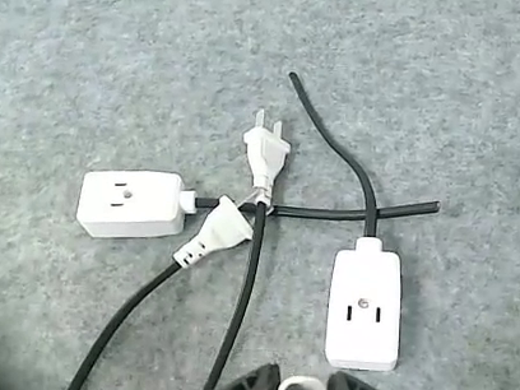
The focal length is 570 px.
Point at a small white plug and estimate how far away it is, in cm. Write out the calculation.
Location: (268, 149)
Opposite edges: (249, 161), (288, 153)
Size in pixels = sqrt((288 - 249)^2 + (161 - 153)^2) = 40 px
True size ≈ 2.1 cm
Depth = focal length * true size / size in pixels = 570 * 2.1 / 40 = 29.9 cm
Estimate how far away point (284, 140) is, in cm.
31.0
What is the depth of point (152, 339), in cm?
27.5
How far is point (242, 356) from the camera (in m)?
0.263
